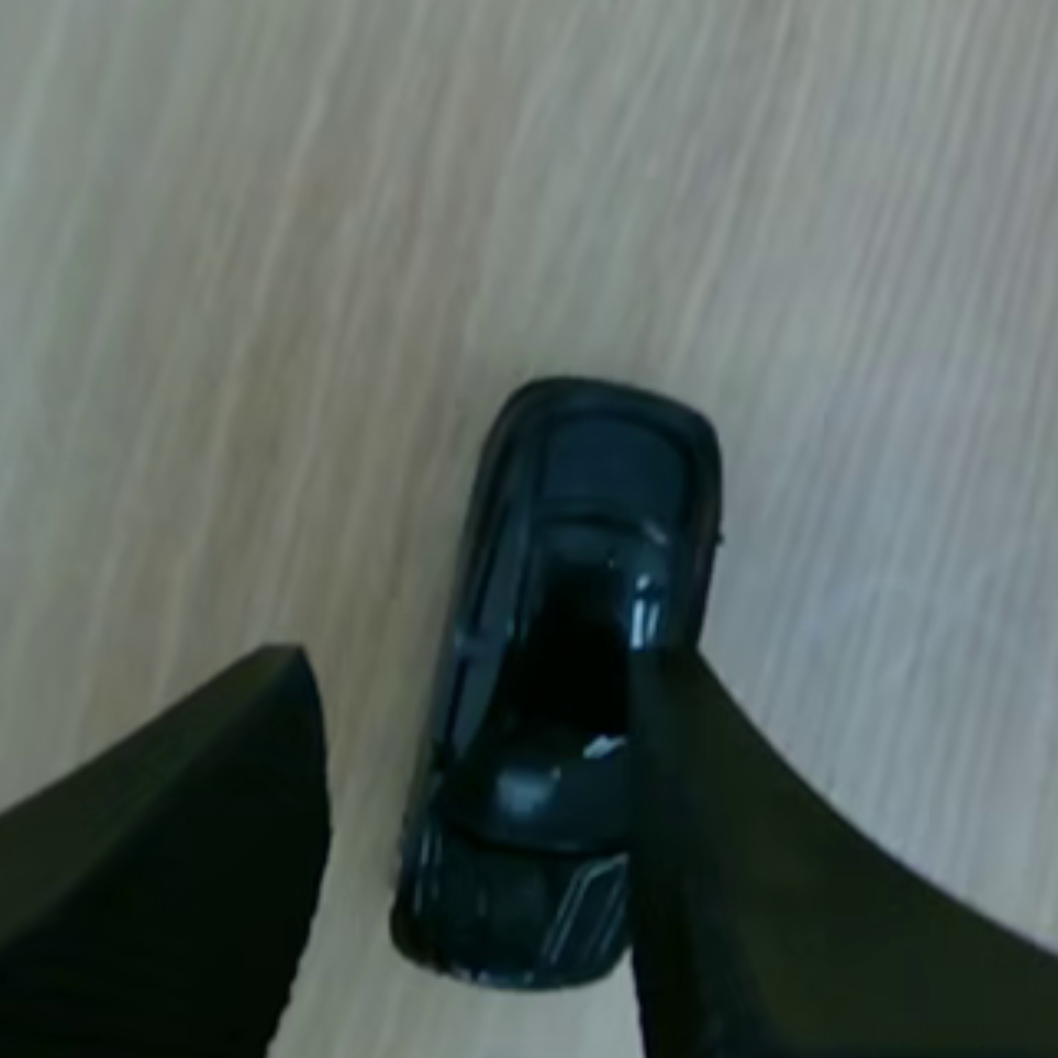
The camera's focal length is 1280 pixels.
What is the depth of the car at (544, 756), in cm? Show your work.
Physical size ~ 6.7 cm
Endpoints: (496, 983), (624, 387)
Size in the image = sqrt((624 - 496)**2 + (983 - 387)**2) = 610 px
Distance = focal length * physical size / size in the image = 1280 * 6.7 / 610 = 14.1 cm
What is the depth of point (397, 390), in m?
0.153
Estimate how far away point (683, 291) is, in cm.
16.1
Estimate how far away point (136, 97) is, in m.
0.149
